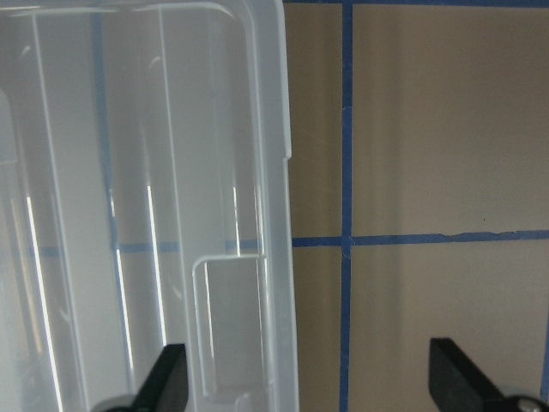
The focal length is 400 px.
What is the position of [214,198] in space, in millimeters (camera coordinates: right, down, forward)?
(-62, -7, 399)

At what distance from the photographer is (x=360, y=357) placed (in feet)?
1.431

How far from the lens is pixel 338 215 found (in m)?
0.412

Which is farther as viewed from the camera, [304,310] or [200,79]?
[304,310]

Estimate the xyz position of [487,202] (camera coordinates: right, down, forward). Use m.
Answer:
(0.224, -0.004, 0.423)

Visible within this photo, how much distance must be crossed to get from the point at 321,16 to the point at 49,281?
1.220 ft

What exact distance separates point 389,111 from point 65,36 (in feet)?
1.035

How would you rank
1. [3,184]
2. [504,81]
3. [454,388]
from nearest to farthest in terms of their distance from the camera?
1. [454,388]
2. [3,184]
3. [504,81]

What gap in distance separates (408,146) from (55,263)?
0.373 meters

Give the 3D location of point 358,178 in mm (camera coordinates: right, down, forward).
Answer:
(84, -29, 408)

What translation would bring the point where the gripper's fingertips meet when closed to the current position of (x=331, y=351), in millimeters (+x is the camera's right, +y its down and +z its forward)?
(48, 100, 272)

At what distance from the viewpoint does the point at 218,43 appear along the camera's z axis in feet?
1.241

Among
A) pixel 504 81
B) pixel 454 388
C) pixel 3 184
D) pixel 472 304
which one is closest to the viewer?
pixel 454 388

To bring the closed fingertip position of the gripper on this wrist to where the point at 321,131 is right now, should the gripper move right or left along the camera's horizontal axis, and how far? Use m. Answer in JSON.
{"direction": "right", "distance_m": 0.033}

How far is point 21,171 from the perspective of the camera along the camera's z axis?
14.89 inches

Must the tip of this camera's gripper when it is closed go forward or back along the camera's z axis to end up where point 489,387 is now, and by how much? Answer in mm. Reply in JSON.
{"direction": "back", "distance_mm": 49}

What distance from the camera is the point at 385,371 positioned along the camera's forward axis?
0.441 meters

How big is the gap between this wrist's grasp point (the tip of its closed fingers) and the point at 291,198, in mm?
254

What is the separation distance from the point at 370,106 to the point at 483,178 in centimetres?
14.4

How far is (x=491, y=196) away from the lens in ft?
1.386

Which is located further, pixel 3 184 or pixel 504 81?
pixel 504 81

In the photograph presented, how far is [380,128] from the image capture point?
403 mm

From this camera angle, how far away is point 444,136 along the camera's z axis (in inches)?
16.10

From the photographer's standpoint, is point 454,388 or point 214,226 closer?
point 454,388

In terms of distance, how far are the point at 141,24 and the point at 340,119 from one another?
20.8 centimetres

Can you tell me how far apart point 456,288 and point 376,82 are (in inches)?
9.32

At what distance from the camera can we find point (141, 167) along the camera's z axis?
388 millimetres
